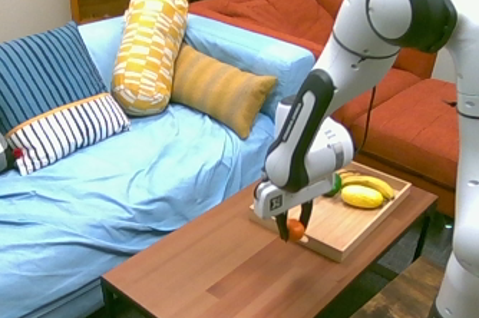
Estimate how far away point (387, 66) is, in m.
0.905
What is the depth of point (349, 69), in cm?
89.9
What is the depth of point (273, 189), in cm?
118.2
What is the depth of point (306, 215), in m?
1.286
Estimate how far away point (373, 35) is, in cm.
85.4
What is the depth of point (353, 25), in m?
0.865
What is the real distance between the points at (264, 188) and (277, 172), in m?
0.142
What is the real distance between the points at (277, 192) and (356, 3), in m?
0.442
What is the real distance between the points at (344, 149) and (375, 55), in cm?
22.3
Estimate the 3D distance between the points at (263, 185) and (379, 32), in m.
0.417
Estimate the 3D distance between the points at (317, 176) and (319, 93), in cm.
16.3
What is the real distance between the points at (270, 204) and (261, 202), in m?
0.024
